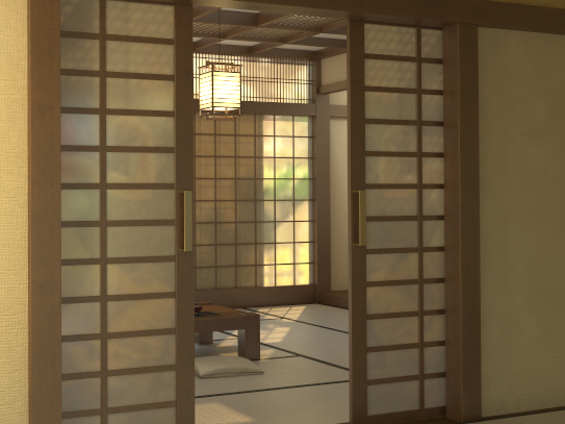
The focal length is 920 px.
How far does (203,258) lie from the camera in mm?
10378

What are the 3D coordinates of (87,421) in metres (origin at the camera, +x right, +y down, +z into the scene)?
(-0.93, 1.00, 4.38)

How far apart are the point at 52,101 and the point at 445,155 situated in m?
2.33

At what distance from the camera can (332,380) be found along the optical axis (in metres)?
6.36

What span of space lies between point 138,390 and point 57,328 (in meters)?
0.60

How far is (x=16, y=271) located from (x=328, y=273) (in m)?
7.22

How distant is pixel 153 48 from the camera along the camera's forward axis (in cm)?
452

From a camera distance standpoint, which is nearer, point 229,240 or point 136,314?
point 136,314

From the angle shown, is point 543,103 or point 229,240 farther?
point 229,240

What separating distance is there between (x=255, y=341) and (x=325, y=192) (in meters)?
4.14

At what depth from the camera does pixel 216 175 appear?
34.3 ft

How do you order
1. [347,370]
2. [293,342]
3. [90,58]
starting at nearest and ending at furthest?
[90,58] < [347,370] < [293,342]

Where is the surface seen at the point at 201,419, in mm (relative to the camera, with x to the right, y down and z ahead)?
(-461, 1170, 5230)

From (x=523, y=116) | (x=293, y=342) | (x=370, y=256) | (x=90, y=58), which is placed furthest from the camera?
(x=293, y=342)

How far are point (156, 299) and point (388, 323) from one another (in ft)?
4.61

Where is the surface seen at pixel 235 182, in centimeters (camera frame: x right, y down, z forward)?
(-54, -33, 1056)

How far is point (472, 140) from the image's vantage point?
17.3ft

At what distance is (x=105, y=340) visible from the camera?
4.42m

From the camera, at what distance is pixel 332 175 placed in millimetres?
11178

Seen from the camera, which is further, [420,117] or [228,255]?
[228,255]

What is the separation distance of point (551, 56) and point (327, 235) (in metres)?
5.67

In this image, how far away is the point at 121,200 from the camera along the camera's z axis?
445 cm

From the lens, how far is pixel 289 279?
35.8ft
